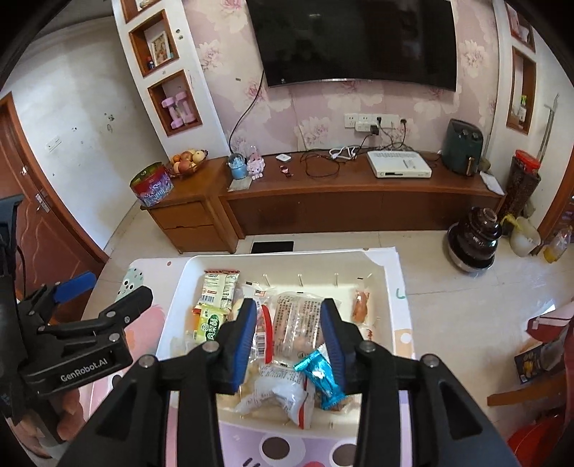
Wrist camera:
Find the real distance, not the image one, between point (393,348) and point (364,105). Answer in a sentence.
Point (393,348) and point (364,105) sit about 1274 millimetres from each other.
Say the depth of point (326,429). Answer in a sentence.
The distance from the camera to point (326,429) is 195 millimetres.
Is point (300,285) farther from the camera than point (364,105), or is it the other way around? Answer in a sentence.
Of the pair point (300,285) and point (364,105), the one farther out is point (364,105).
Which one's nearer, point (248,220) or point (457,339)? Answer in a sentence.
Between point (248,220) and point (457,339), the one closer to the camera is point (457,339).
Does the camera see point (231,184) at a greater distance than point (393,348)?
Yes
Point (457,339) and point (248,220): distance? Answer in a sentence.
Point (248,220) lies at a distance from point (457,339) of about 1369 millimetres.
